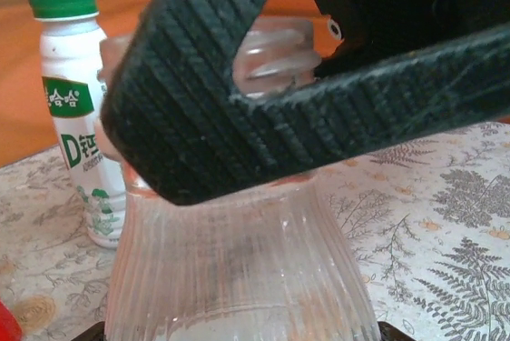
### Where would the green cap at (48, 13) land, top or bottom, once the image is given a quarter-turn clockwise?
a) top
b) bottom
a

### If the camera were level and pointing due south, would the white bottle at (73, 35) be toward the west or east?
a) west
b) east
b

